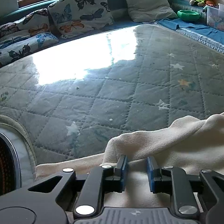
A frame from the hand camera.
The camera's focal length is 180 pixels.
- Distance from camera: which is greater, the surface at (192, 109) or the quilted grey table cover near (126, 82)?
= quilted grey table cover near (126, 82)
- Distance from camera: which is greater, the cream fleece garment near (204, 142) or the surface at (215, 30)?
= surface at (215, 30)
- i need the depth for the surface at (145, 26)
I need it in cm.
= 54.6
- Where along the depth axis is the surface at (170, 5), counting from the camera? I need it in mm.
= 1951
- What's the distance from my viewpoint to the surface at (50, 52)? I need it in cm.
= 43.0
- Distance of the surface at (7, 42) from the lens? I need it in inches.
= 49.1
